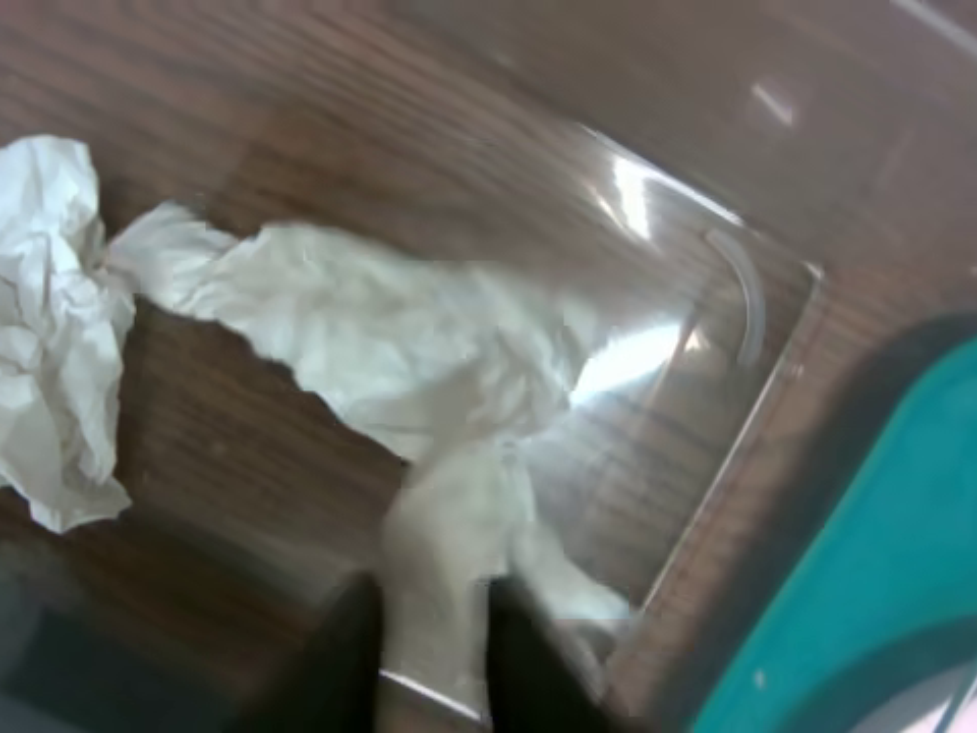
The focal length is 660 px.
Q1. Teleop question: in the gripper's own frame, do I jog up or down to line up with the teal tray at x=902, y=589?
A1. Down.

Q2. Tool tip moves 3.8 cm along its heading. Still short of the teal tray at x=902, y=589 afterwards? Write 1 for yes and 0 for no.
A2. 1

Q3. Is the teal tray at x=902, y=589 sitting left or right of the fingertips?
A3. Right.

